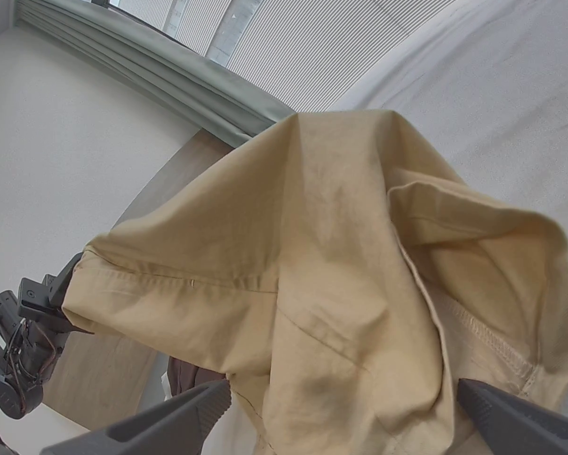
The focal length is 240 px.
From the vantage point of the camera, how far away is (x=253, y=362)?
173 mm

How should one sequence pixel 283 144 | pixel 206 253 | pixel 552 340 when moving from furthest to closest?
pixel 206 253, pixel 283 144, pixel 552 340

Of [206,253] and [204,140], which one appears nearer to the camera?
[206,253]

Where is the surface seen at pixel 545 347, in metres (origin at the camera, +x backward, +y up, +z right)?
(-0.049, -0.043, 0.094)

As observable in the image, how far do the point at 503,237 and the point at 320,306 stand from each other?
0.315 ft

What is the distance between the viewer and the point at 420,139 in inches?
4.58

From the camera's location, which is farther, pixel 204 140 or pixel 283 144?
pixel 204 140

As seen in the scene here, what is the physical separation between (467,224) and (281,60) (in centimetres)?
133.5

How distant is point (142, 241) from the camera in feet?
0.67

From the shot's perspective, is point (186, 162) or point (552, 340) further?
point (186, 162)

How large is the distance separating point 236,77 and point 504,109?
1.30m

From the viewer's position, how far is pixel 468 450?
0.172 ft

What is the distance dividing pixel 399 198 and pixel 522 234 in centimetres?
5.6

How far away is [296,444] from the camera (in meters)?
0.10

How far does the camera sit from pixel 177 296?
206mm

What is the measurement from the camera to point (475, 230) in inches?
3.28

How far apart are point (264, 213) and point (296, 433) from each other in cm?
14.7

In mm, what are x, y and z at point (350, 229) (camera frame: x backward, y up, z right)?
(-113, 0, 31)

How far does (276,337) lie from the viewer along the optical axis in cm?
13.8

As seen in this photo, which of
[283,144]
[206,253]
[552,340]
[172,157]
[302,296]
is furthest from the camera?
[172,157]

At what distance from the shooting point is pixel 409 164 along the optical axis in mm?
119

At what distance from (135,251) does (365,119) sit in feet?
0.70

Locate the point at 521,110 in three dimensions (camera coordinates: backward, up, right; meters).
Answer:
(-0.114, 0.093, 0.161)
